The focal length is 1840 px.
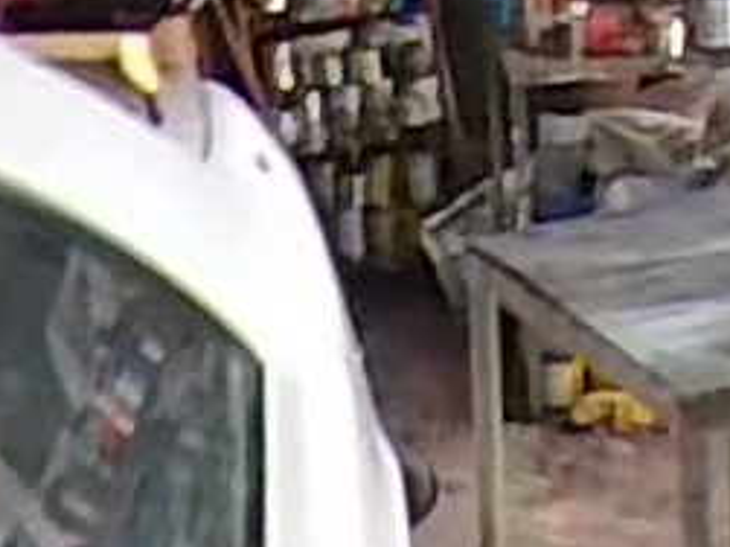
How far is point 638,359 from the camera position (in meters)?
1.652

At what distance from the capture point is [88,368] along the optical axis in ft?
8.836

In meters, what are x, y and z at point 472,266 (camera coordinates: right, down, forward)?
(0.114, -0.008, 1.948)

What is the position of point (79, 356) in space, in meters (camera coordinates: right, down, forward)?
(-0.408, 0.119, 2.645)

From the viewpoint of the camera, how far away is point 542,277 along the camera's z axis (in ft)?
6.084

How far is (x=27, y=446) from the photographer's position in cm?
271.6

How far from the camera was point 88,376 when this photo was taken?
2738 mm

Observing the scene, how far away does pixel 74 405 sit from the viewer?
2.714 metres

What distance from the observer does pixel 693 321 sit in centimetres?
170.4

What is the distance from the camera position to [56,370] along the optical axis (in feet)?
8.568

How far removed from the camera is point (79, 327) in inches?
102.32

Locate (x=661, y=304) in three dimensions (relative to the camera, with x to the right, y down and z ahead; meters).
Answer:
(0.284, 0.029, 1.754)
